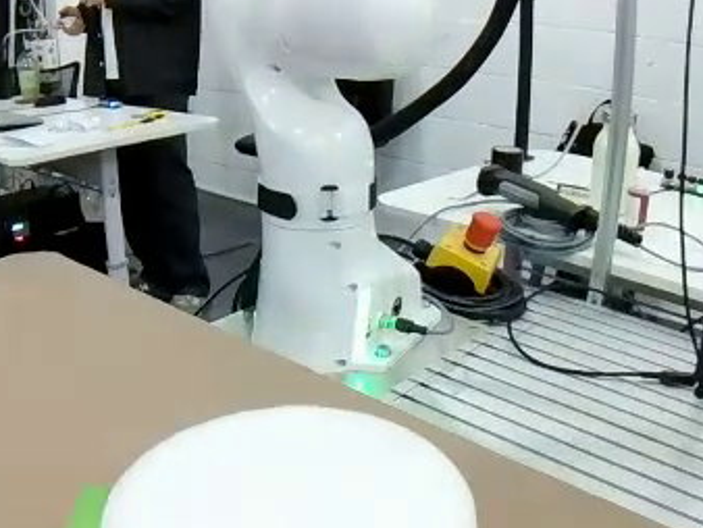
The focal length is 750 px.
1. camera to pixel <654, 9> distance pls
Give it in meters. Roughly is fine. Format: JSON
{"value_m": 2.24}
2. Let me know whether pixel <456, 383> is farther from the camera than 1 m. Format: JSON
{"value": false}
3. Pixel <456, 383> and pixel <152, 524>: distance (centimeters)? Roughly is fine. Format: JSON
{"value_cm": 65}
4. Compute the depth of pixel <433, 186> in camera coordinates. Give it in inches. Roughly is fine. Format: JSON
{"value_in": 47}
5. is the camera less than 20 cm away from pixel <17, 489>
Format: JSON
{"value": false}
